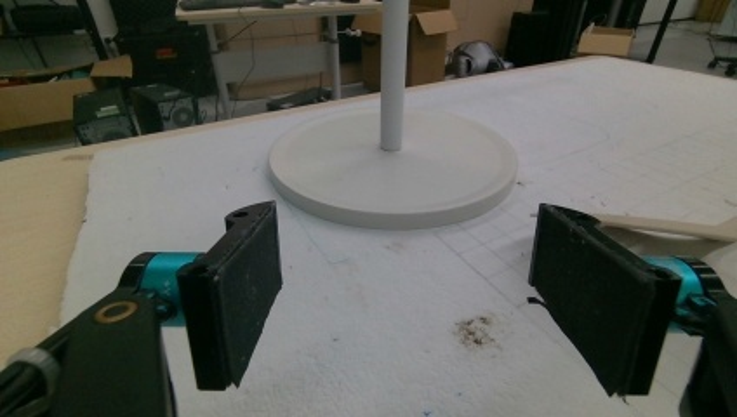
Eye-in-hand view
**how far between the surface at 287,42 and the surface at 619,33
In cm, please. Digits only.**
207

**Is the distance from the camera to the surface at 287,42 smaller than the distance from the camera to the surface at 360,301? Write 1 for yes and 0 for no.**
0

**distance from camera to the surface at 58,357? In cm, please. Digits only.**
6

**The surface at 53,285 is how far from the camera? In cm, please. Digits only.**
22

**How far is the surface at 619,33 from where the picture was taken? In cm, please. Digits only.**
237

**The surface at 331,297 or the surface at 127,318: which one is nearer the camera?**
surface at 127,318

